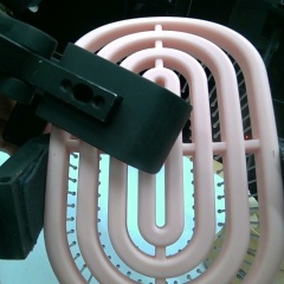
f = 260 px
**Question:** Does pixel 263,37 or pixel 33,41 sit farther from the camera?
**Answer:** Pixel 263,37.

**Question:** Find the distance between pixel 199,245 and pixel 188,232.
**Answer:** 10.5 inches.

**Question:** Along the viewing direction, how far away is pixel 276,14?
**Answer:** 61.7 inches.

**Question:** For the log: distance between pixel 263,37 and pixel 230,175?
**Answer:** 77.4 inches.

**Question:** What distance separates pixel 132,89 from the camera?
**Answer:** 2.8 inches.

